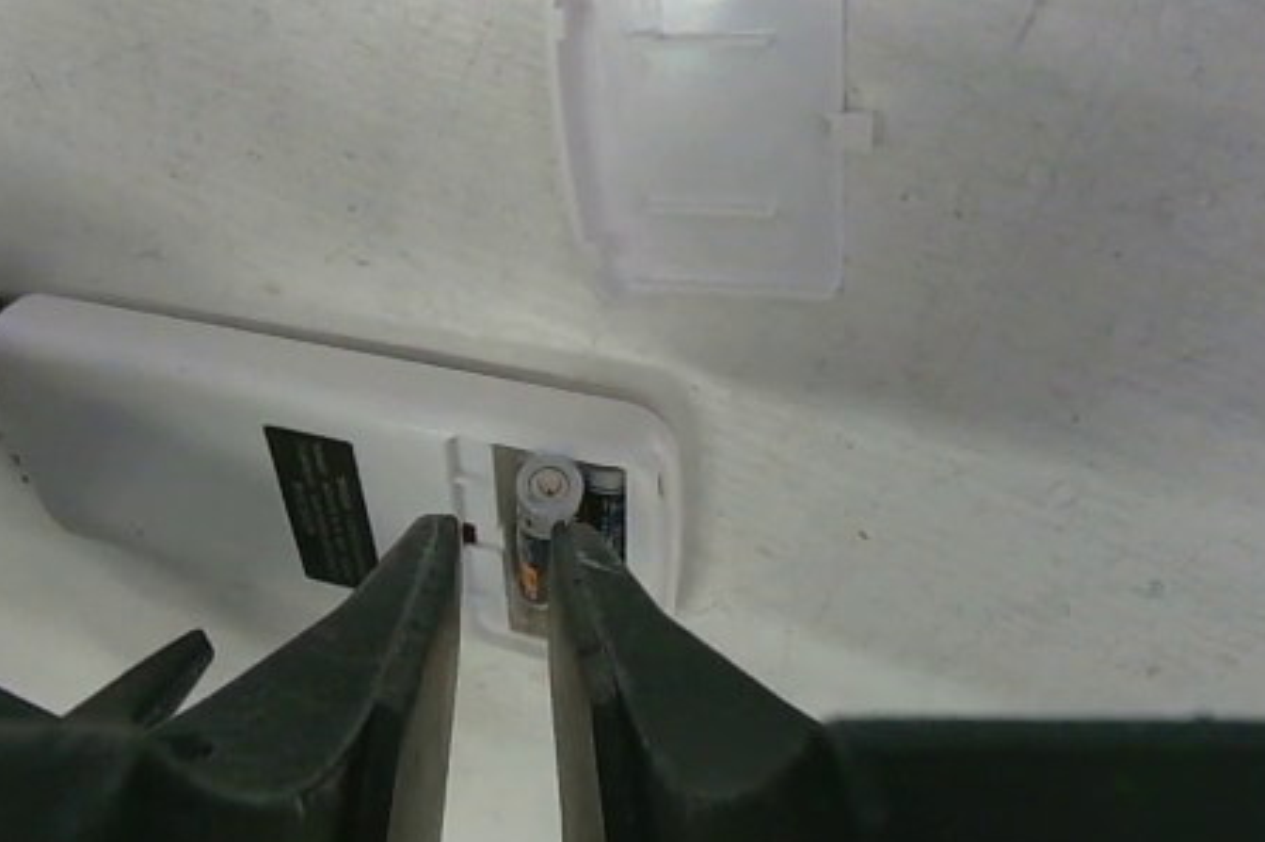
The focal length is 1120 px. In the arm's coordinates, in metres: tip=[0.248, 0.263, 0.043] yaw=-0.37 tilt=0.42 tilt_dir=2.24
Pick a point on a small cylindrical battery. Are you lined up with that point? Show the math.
Small cylindrical battery: at (543, 493)
Going straight down, the gripper lands at: (569, 417)
Offset right in the picture ≈ -0.003 m
Offset up in the picture ≈ -0.014 m
Picture right, in the arm's axes = (cos(yaw), sin(yaw)) = (cos(-0.37), sin(-0.37)) = (0.932, -0.362)
Picture up, in the arm's axes = (-sin(yaw), cos(yaw)) = (0.362, 0.932)
Move = offset right × picture right + offset up × picture up = -0.003 × (0.932, -0.362) + (-0.014) × (0.362, 0.932) = (-0.008, -0.012) m
New position = tip + move = (0.248, 0.263) + (-0.008, -0.012) = (0.240, 0.251) m
Distance to move = √((-0.008)² + (-0.012)²) = 0.014 m
Lined up (within 0.02 m)? 0.014 < 0.02, so yes
